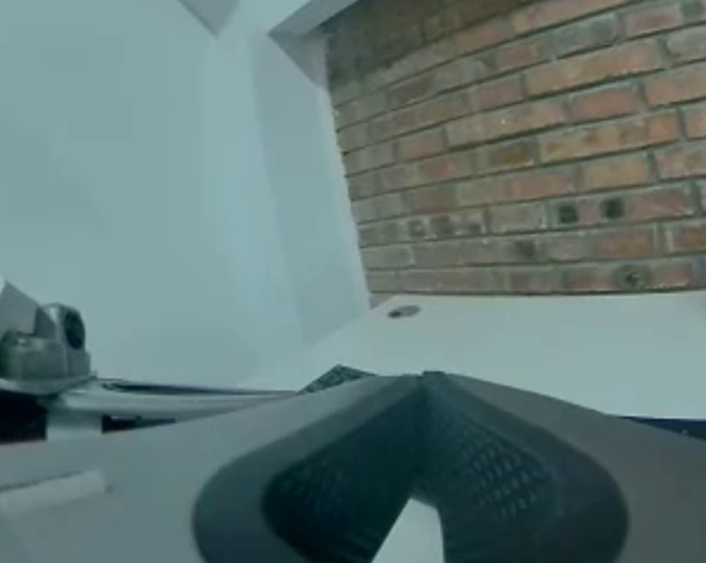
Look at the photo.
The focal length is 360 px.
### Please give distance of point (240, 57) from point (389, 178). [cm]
46.2 cm.

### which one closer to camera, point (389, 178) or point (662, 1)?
Point (662, 1).

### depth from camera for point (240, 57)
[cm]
74.4 cm.

